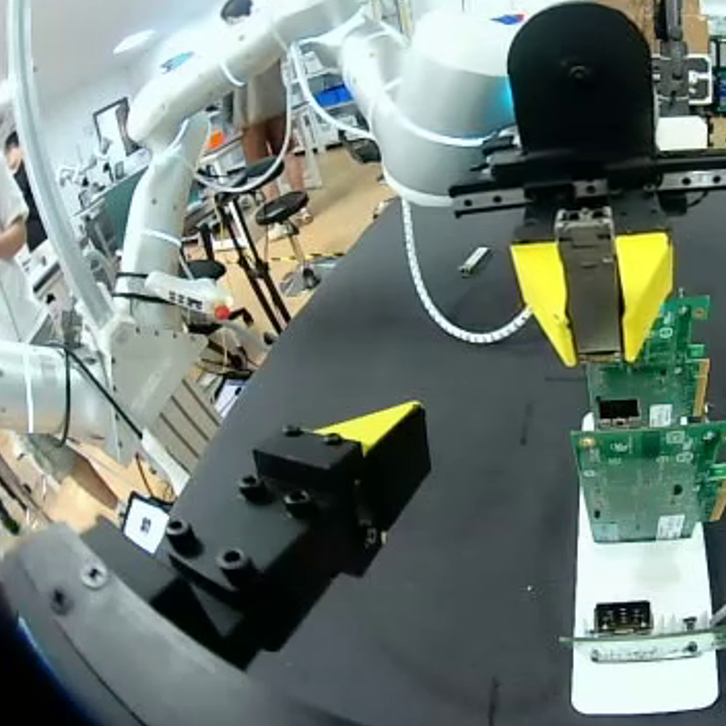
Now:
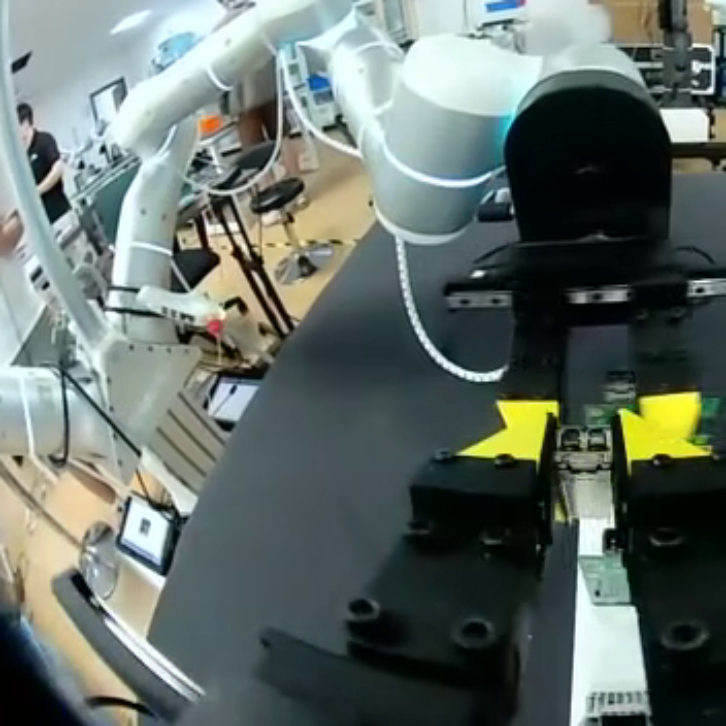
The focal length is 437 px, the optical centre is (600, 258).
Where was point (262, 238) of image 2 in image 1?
[268, 252]
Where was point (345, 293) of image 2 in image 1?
[352, 272]
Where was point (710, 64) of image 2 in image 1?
[707, 74]
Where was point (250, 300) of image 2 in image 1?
[255, 309]
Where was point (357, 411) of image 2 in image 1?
[362, 376]
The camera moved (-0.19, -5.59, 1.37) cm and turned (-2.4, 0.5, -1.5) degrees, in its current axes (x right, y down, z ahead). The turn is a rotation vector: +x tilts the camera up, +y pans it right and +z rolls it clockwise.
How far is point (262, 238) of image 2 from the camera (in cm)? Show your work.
Same point in image 1: (268, 252)
Lens distortion: too large to triangulate
Estimated depth ≈ 229.6 cm
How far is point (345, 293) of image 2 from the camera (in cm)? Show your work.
Same point in image 1: (352, 272)
Lens distortion: too large to triangulate
Estimated depth ≈ 51.1 cm
